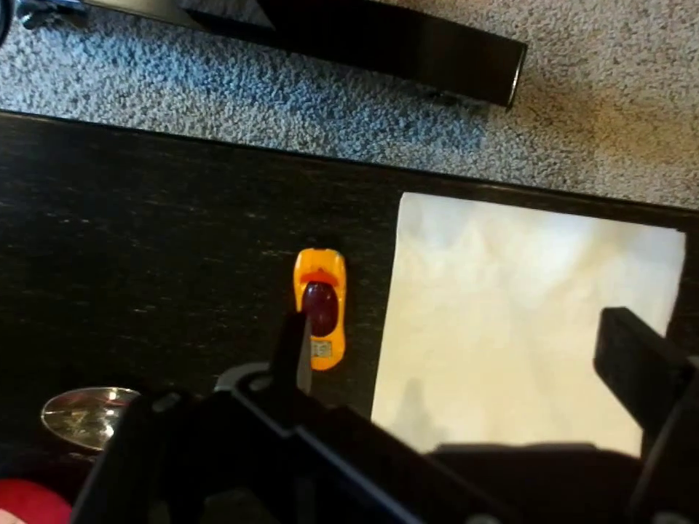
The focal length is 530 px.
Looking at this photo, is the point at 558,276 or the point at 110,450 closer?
the point at 110,450

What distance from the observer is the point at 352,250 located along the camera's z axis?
31.7 cm

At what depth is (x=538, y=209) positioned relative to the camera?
0.31 m

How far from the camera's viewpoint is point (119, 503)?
0.08 meters

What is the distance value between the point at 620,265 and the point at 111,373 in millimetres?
316

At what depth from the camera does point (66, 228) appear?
12.94 inches

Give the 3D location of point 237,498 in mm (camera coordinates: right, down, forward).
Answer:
(-72, 151, 341)

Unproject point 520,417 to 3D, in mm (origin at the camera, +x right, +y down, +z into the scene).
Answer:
(104, 95, 324)

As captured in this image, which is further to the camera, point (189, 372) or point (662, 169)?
point (662, 169)

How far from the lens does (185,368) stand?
33.3 cm

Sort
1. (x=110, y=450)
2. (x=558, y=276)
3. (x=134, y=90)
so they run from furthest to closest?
(x=134, y=90) > (x=558, y=276) > (x=110, y=450)

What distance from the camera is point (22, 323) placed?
1.109 feet

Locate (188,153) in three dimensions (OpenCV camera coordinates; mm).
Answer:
(-95, -65, 319)

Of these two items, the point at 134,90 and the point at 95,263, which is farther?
the point at 134,90

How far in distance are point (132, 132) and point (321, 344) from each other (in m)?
0.17

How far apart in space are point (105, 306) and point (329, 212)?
0.15m

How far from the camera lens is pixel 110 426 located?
32.2 centimetres

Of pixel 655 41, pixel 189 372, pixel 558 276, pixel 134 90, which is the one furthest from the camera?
pixel 134 90

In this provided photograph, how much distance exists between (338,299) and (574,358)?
14.6 centimetres

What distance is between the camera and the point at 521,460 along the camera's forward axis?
0.09 metres

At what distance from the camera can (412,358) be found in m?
0.32

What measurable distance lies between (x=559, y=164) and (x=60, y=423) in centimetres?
62.7

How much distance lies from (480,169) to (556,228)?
0.42 metres
